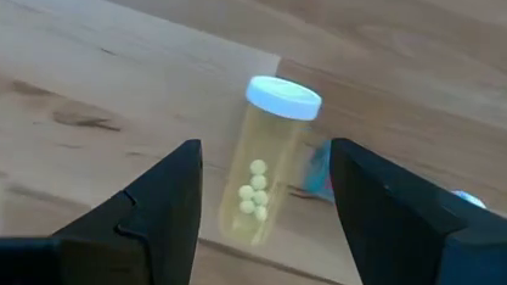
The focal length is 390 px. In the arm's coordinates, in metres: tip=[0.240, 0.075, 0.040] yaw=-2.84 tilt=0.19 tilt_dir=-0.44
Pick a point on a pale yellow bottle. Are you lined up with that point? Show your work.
Pale yellow bottle: at (285, 104)
Where the gripper would land: (278, 111)
Error right in the image ≈ 0.002 m
Error up in the image ≈ 0.004 m
Image right, in the arm's axes = (cos(yaw), sin(yaw)) = (cos(-2.84), sin(-2.84)) = (-0.955, -0.297)
Image up, in the arm's axes = (-sin(yaw), cos(yaw)) = (0.297, -0.955)
Move = error right × image right + error up × image up = 0.002 × (-0.955, -0.297) + 0.004 × (0.297, -0.955) = (-0.001, -0.004) m
Goal = tip + move = (0.240, 0.075) + (-0.001, -0.004) = (0.239, 0.071) m
Length of the move = √((-0.001)² + (-0.004)²) = 0.004 m
Lined up (within 0.02 m)? 0.004 < 0.02, so yes
